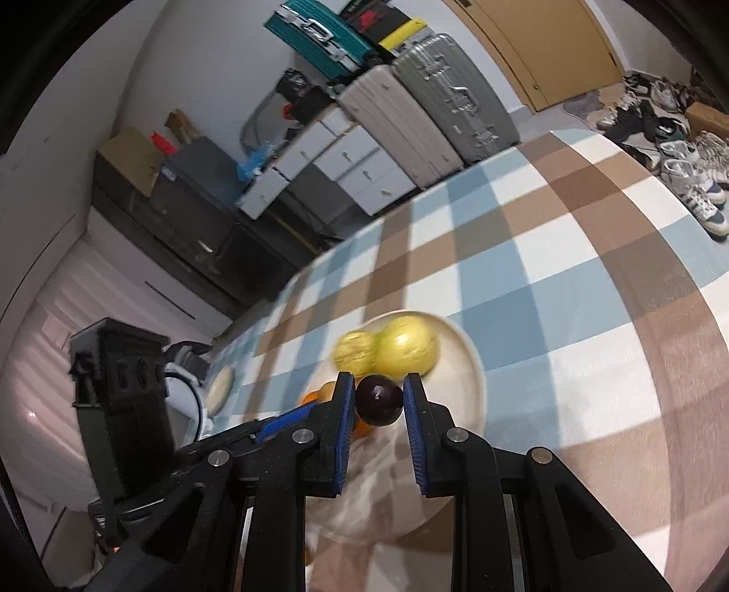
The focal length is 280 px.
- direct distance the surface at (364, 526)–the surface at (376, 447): 2.8 in
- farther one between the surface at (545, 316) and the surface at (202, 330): the surface at (202, 330)
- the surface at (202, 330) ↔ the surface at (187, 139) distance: 90.1 in
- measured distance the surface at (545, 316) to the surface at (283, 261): 83.7 in
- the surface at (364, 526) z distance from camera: 6.3 in
